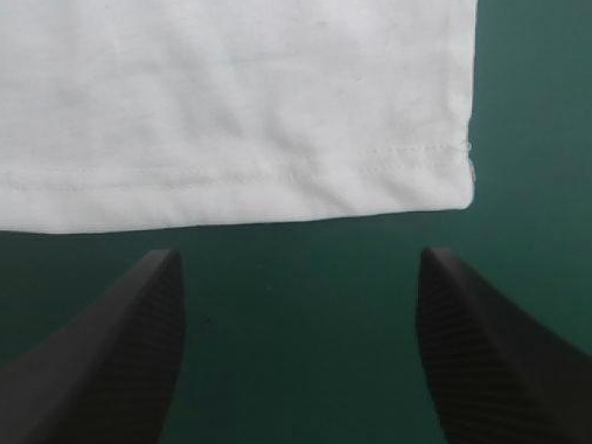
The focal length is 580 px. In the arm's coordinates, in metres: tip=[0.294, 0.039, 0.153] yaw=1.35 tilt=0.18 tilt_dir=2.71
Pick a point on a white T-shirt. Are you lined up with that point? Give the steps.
White T-shirt: pixel (150, 55)
Where the gripper would land: (285, 191)
Offset right in the picture ≈ -0.045 m
Offset up in the picture ≈ 0.045 m
Picture right, in the arm's axes = (cos(yaw), sin(yaw)) = (cos(1.35), sin(1.35)) = (0.219, 0.976)
Picture up, in the arm's axes = (-sin(yaw), cos(yaw)) = (-0.976, 0.219)
Move = offset right × picture right + offset up × picture up = -0.045 × (0.219, 0.976) + 0.045 × (-0.976, 0.219) = (-0.054, -0.034) m
New position = tip + move = (0.294, 0.039) + (-0.054, -0.034) = (0.240, 0.005) m
Length of the move = √((-0.054)² + (-0.034)²) = 0.064 m
Lined up (within 0.02 m)? 0.064 ≥ 0.02, so no
